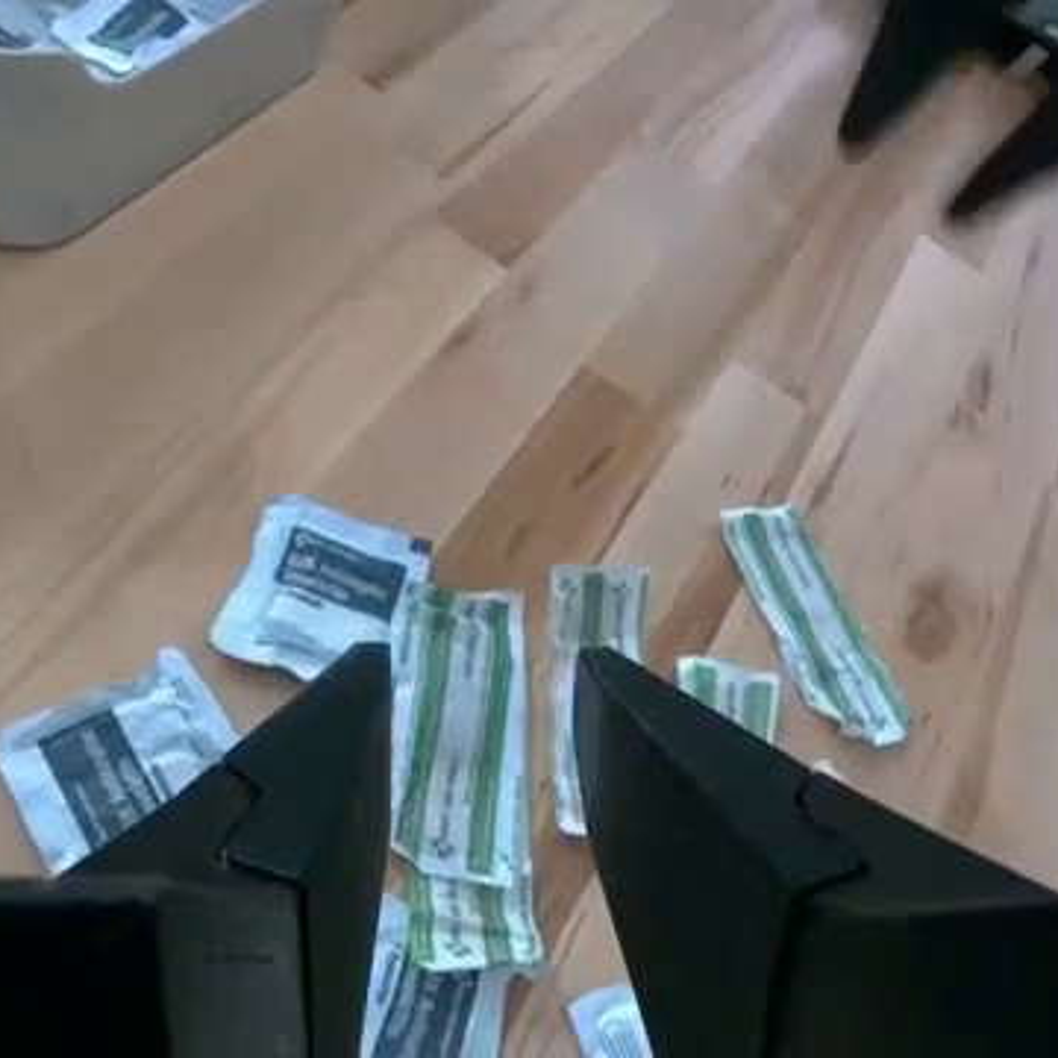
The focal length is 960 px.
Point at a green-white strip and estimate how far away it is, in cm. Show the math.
Location: (833, 662)
Edge pixels: (745, 510), (880, 745)
Apparent size = √((880 - 745)² + (745 - 510)²) = 271 px
Physical size ≈ 8.7 cm
Depth = focal length · physical size / apparent size = 960 · 8.7 / 271 = 30.8 cm
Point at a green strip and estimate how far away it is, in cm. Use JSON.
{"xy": [492, 747], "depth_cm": 26.7}
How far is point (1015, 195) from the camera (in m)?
0.21
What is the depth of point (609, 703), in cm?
9.0
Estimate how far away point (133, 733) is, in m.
0.25
